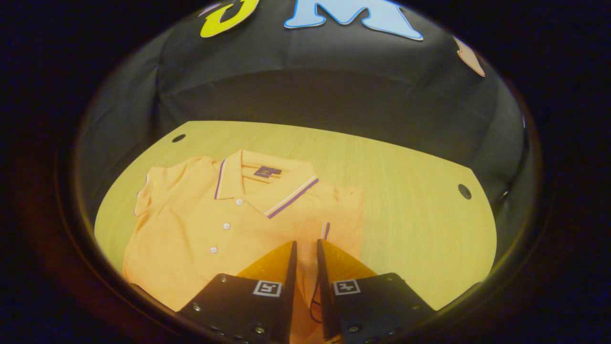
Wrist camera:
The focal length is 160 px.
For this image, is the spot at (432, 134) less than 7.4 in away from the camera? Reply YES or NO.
NO
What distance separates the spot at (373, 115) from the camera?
32.8 cm
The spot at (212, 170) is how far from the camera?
24.5 cm
